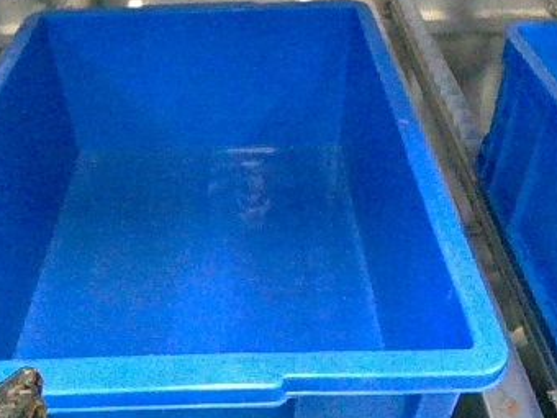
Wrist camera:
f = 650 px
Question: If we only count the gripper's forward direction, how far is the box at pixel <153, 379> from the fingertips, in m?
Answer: 0.162 m.

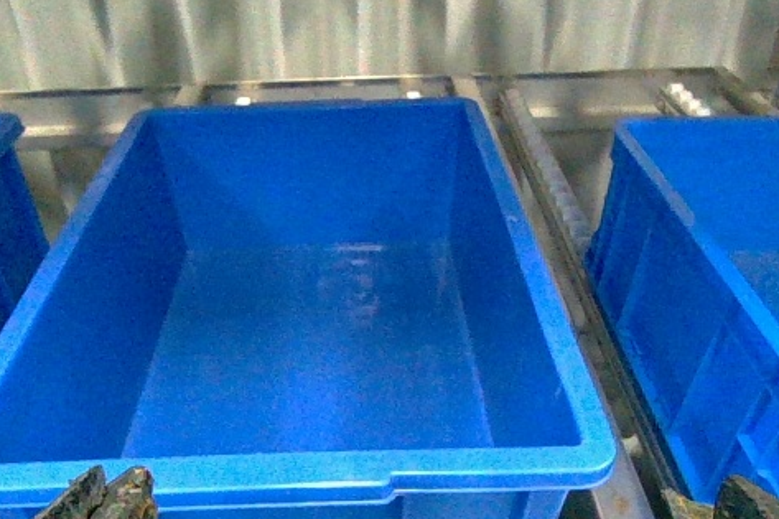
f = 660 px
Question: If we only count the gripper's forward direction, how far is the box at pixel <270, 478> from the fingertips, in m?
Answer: 0.163 m.

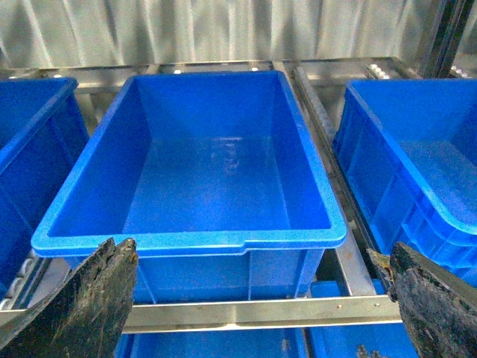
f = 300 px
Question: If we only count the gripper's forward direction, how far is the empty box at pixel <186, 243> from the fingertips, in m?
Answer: 0.162 m.

